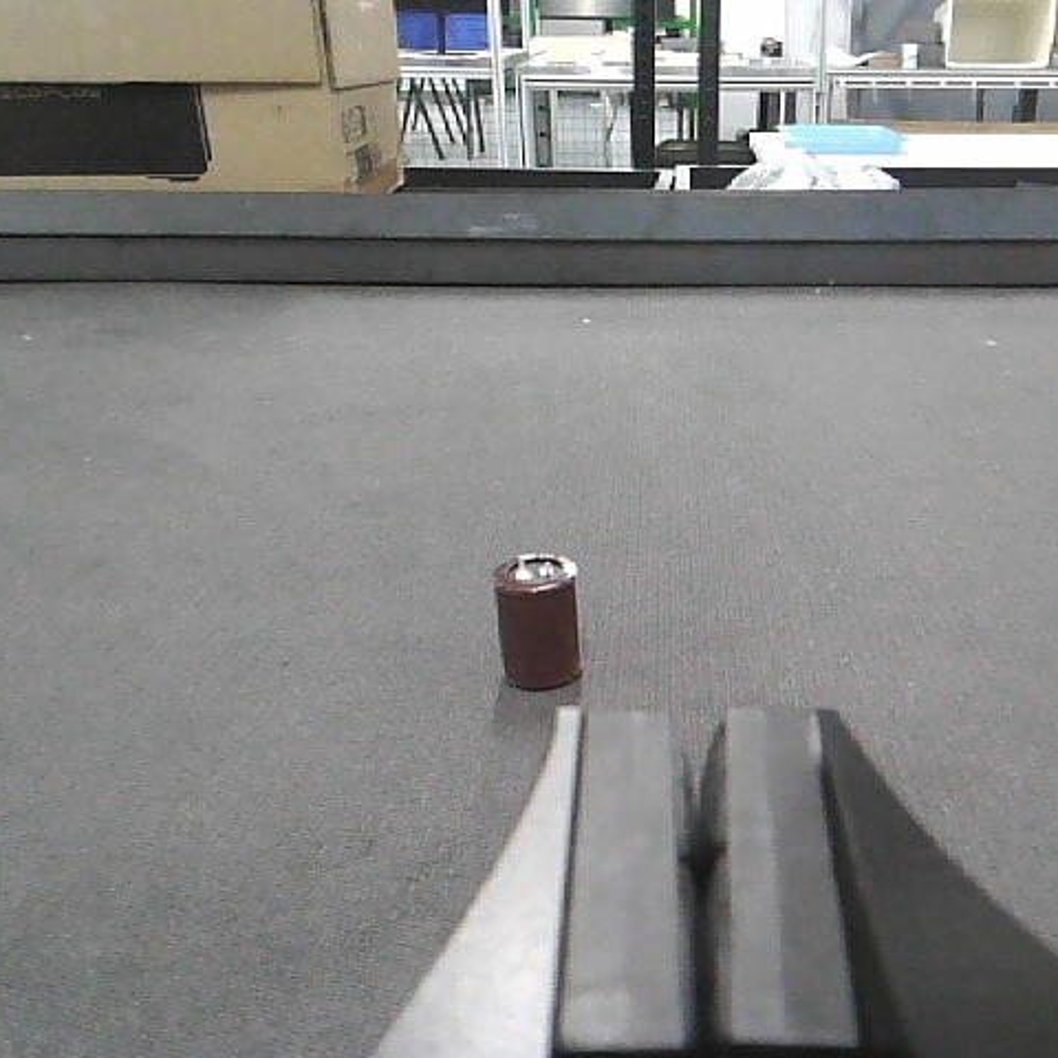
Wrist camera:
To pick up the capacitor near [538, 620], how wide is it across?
That'd be about 28 millimetres.
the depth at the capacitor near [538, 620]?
Approximately 386 millimetres.
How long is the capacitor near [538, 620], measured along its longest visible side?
About 50 millimetres, I think.
